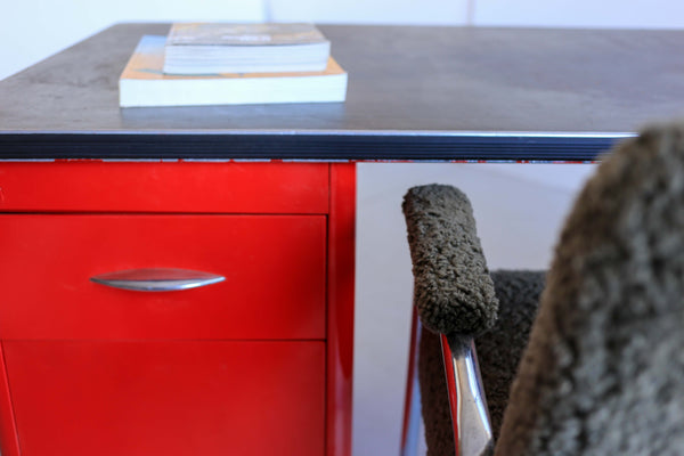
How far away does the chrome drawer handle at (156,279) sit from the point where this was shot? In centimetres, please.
Depth: 114.6 cm.
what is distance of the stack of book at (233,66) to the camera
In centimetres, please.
About 115.2 cm.
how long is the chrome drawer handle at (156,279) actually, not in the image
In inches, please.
Estimated 6.0 in.
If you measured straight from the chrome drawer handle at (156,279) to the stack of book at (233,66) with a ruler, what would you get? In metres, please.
Estimated: 0.259 m.
